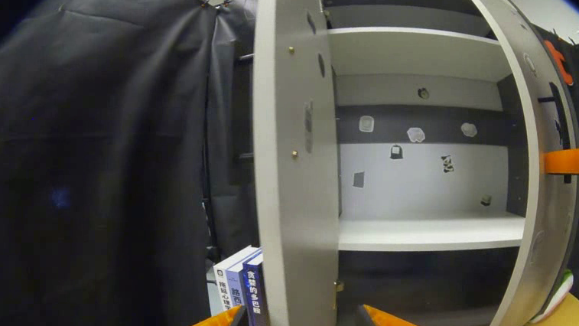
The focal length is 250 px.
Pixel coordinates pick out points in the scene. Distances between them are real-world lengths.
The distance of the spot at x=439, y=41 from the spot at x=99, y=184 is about 82.0 centimeters.
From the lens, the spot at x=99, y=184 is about 44.2 centimeters away.
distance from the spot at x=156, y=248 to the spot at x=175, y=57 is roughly 64.6 centimeters
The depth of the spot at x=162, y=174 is 61.8 centimeters.
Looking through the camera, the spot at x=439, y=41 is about 38.6 centimeters away.
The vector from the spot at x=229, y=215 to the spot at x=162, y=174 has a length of 26.5 centimeters.
